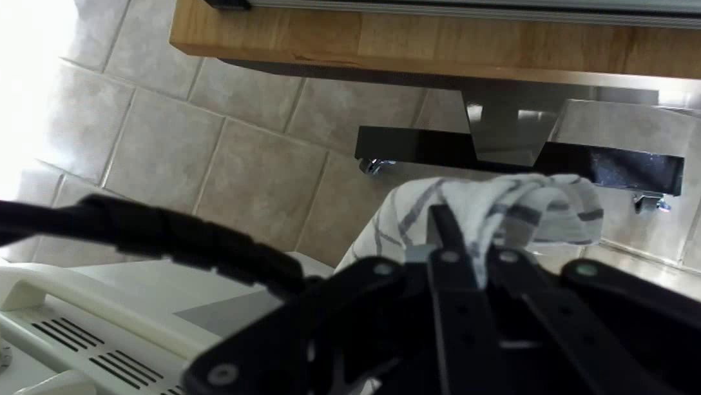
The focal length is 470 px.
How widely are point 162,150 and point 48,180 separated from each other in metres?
0.350

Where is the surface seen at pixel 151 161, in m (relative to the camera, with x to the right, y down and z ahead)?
(-0.452, -0.082, 1.092)

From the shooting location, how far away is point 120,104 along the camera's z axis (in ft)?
3.794

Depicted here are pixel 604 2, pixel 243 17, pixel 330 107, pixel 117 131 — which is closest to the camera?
pixel 604 2

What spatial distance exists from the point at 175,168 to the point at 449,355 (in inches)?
42.19

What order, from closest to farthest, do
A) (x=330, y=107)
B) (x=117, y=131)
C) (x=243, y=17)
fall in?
(x=243, y=17) → (x=330, y=107) → (x=117, y=131)

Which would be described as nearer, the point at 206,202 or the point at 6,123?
the point at 206,202

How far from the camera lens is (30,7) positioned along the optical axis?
4.249 feet

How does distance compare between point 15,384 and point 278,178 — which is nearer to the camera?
point 15,384

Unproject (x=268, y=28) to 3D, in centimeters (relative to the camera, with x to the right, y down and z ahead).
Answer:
(-6.8, -14.1, 39.4)

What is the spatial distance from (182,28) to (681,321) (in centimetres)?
42.5

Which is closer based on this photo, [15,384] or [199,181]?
[15,384]

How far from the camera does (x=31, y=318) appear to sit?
0.370m

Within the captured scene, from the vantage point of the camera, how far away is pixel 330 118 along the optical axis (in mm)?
959

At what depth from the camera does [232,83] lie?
1.053m

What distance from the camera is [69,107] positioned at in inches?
47.69

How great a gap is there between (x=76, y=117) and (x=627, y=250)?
4.114 feet

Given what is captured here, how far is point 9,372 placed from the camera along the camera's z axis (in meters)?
0.320

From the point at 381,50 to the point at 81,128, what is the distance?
3.529ft

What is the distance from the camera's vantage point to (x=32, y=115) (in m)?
1.249

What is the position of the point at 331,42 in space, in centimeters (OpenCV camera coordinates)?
(-1.5, -12.3, 37.7)

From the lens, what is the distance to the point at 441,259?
4.50 inches

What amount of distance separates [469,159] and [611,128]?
10.41 inches
